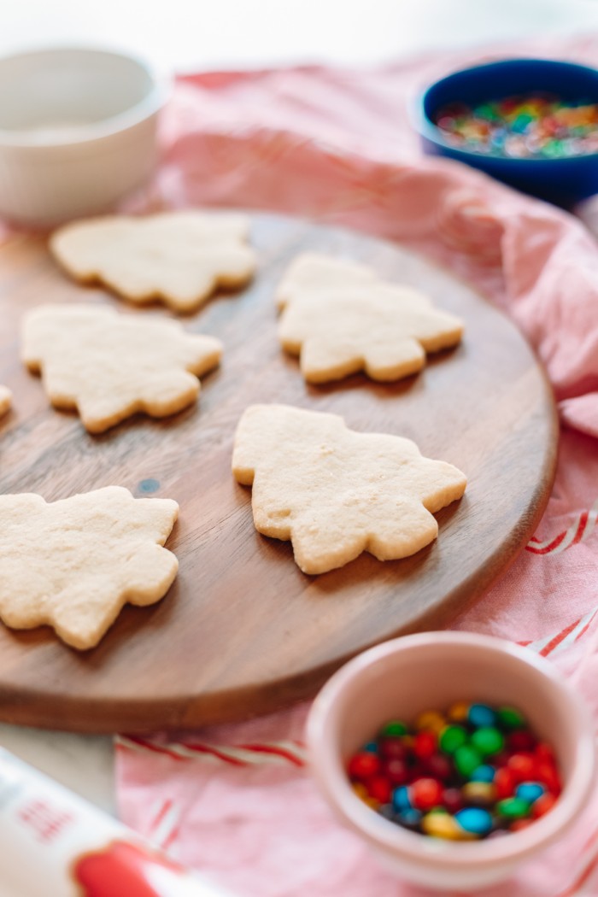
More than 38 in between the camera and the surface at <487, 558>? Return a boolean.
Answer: False
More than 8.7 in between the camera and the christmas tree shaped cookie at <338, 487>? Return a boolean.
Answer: True
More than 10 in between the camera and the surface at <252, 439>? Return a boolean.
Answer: True
